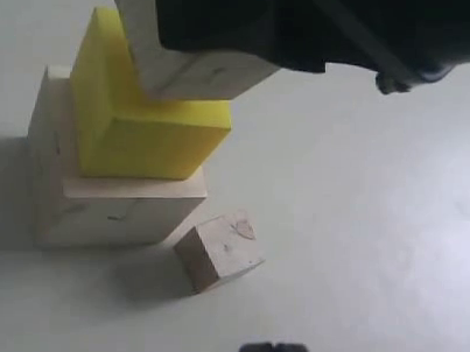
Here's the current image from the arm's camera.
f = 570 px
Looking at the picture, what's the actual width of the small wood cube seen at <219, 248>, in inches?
Just about 2.1 in.
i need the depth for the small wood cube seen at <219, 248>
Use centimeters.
Close to 37.5 cm.
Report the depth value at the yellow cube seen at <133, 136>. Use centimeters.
Close to 27.5 cm.
